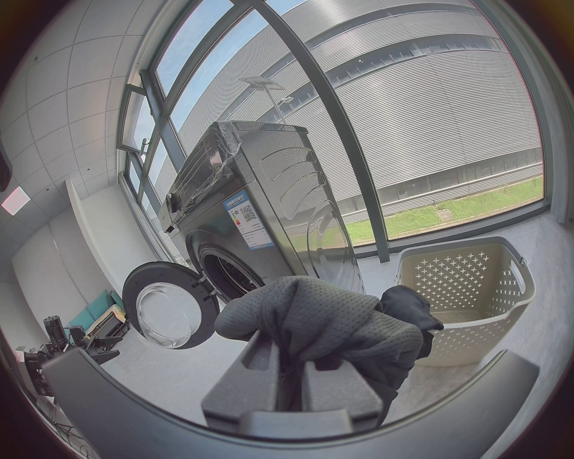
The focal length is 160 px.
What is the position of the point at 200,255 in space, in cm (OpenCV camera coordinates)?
(-30.6, 9.5, 49.5)

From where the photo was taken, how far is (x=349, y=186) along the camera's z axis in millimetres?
851

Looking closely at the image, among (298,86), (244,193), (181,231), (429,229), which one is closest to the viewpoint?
(244,193)

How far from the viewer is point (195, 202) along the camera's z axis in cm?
31.8

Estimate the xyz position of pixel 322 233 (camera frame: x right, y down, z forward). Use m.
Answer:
(0.093, 0.013, 0.412)

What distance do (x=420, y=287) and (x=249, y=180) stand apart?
0.65m

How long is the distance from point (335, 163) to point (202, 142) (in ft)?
2.46

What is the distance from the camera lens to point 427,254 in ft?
1.24

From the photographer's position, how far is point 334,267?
0.43 metres

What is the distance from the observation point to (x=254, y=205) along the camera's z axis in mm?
248

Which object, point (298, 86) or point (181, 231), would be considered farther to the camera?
point (298, 86)

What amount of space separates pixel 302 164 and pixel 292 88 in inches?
26.92

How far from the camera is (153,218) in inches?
111.96

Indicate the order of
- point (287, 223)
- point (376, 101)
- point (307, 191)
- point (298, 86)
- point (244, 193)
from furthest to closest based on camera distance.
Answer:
1. point (298, 86)
2. point (376, 101)
3. point (307, 191)
4. point (287, 223)
5. point (244, 193)

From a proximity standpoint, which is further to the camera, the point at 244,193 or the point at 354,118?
the point at 354,118

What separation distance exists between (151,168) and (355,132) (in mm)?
2922

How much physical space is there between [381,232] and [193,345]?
3.700 feet

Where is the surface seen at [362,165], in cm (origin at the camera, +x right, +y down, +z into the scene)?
(36.3, -30.7, 67.9)

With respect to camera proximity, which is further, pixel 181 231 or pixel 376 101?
pixel 376 101

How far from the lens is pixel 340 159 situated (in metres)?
0.79

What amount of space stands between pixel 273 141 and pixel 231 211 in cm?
18.1

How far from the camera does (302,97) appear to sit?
0.70m

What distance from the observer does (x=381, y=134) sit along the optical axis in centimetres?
65.4
